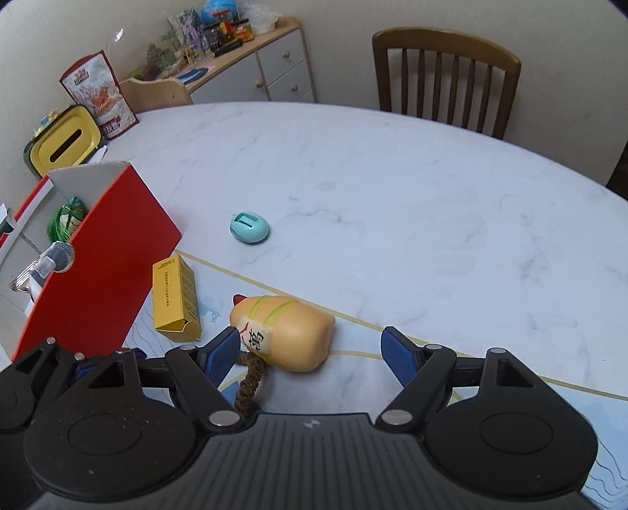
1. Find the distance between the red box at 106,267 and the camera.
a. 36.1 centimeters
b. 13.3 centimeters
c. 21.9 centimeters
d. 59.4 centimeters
c
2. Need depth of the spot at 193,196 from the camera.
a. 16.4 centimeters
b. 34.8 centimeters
b
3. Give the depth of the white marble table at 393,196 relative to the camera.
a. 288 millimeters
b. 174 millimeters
a
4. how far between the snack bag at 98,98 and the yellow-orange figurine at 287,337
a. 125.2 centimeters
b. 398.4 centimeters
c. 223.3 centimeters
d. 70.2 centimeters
d
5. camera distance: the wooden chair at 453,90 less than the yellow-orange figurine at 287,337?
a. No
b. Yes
a
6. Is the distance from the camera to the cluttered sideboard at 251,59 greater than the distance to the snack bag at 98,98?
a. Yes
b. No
a
